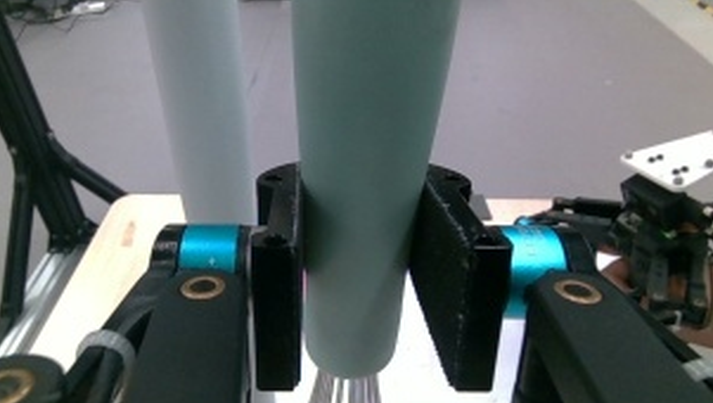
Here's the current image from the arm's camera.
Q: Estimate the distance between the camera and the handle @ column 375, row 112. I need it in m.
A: 0.081 m
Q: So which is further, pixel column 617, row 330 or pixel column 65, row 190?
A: Pixel column 65, row 190
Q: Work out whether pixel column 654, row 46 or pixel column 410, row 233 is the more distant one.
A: Pixel column 654, row 46
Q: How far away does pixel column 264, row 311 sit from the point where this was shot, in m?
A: 0.079 m
